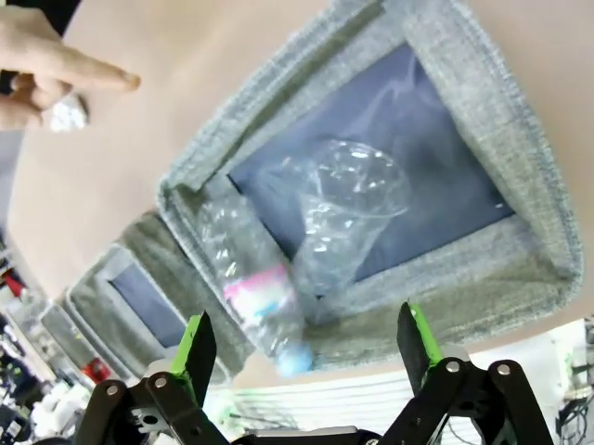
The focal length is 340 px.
### The bottle — real length?
A: 19 cm
B: 67 cm
C: 44 cm
D: 28 cm
A: 19 cm

### Estimate the distance between the camera and the bottle.
A: 12 cm
B: 7 cm
C: 20 cm
D: 34 cm
D: 34 cm

